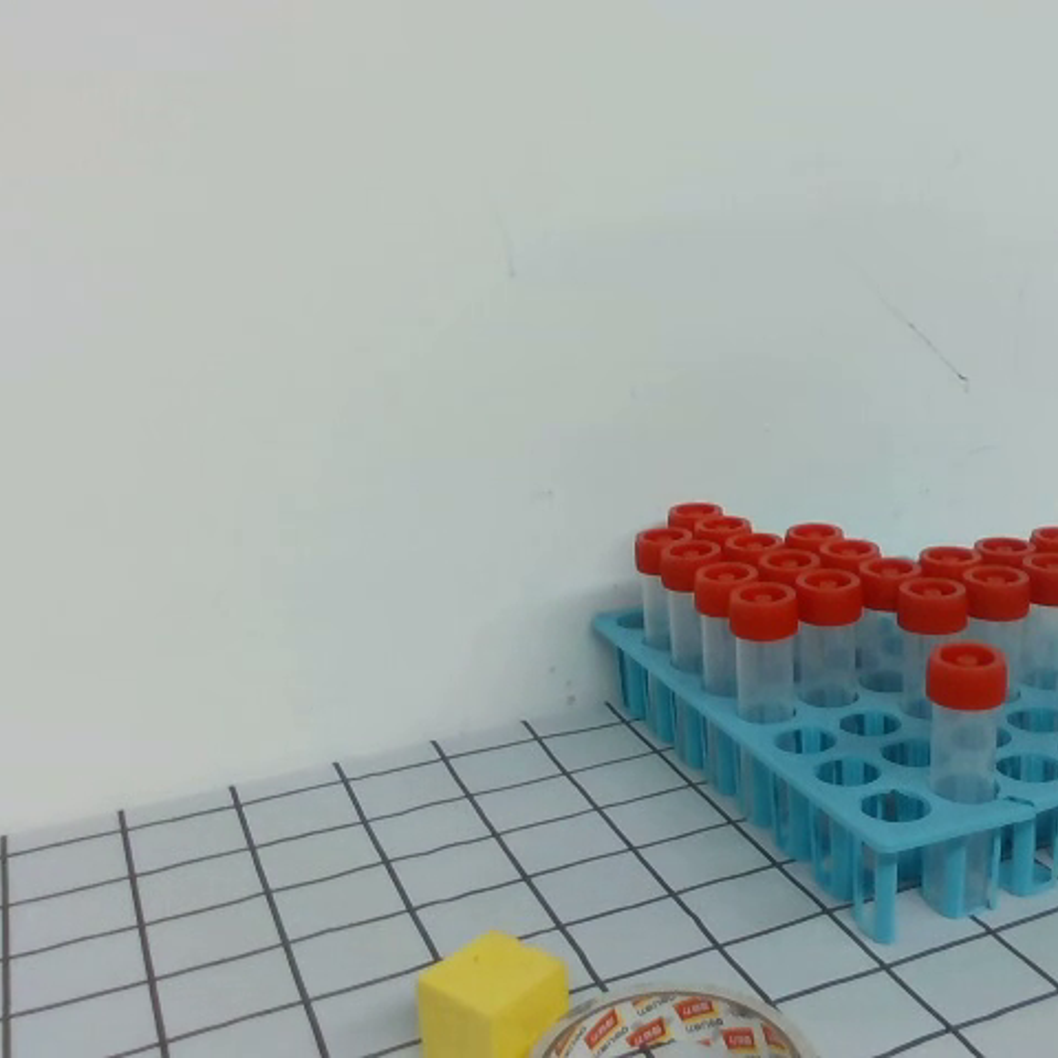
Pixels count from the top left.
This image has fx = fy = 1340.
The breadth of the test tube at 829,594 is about 2.6 cm.
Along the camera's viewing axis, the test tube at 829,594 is 57.2 cm out.
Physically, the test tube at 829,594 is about 6.1 cm in length.
